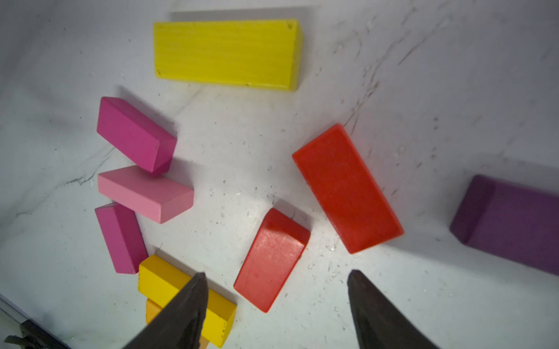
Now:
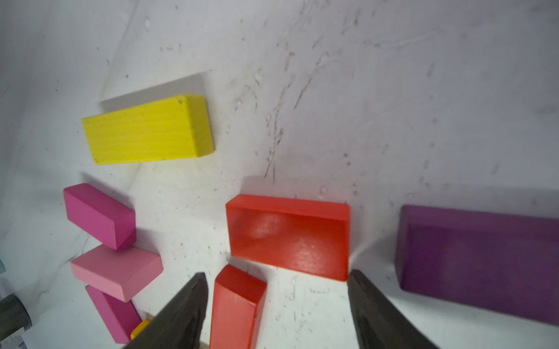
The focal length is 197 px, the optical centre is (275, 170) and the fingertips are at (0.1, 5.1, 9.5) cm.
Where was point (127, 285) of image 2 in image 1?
[164, 208]
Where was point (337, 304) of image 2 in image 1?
[378, 259]
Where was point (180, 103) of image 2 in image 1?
[290, 28]
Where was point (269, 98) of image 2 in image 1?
[375, 48]
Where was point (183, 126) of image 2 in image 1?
[284, 53]
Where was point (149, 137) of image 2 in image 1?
[237, 58]
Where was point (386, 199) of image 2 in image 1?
[461, 166]
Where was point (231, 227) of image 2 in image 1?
[298, 169]
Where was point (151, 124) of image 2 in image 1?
[245, 44]
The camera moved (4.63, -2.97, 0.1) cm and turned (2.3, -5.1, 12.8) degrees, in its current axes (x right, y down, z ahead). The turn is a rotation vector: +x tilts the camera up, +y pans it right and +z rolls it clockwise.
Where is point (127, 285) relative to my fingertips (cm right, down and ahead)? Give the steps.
Match in image 1: (164, 208)
Lens distortion: small
Without the rotation = (164, 208) rotated by (-2.3, 5.1, -12.8) degrees = (196, 236)
Shift in x = 196 - 127 = 69 px
Pixels from centre = 196 - 275 = -79 px
Depth = (focal length * move right - pixels from centre * move ahead) / shift = (197 * 4.63 - (-79) * 0.1) / 69 = (912.11 - (-7.9)) / 69 = 920.01 / 69 = 13.3 cm
Right of the camera: about -10.1 cm
Down from the camera: about 7.3 cm
Offset = (right, down, depth) - fingertips = (-10.1, 7.3, 13.3) - (0.1, 5.1, 9.5) = (-10.2, 2.2, 3.8) cm
Between the fingers? no
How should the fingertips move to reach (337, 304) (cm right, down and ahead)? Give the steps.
Match in image 1: (378, 259)
Lens distortion: small
Without the rotation = (378, 259) rotated by (-2.3, 5.1, -12.8) degrees = (423, 245)
Shift in x = 423 - 337 = 86 px
Pixels from centre = 423 - 275 = 148 px
Depth = (focal length * move right - pixels from centre * move ahead) / shift = (197 * 4.63 - 148 * 0.1) / 86 = (912.11 - 14.8) / 86 = 897.31 / 86 = 10.4 cm
Right of the camera: about 3.3 cm
Down from the camera: about 6.6 cm
Offset = (right, down, depth) - fingertips = (3.3, 6.6, 10.4) - (0.1, 5.1, 9.5) = (3.2, 1.5, 0.9) cm
Between the fingers? maybe
